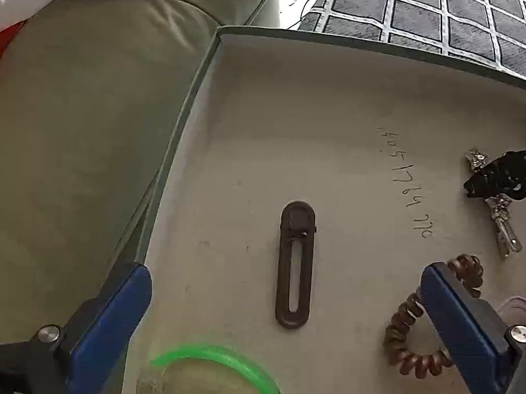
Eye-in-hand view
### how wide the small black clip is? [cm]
1.6 centimeters.

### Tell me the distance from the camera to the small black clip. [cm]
15.1 centimeters.

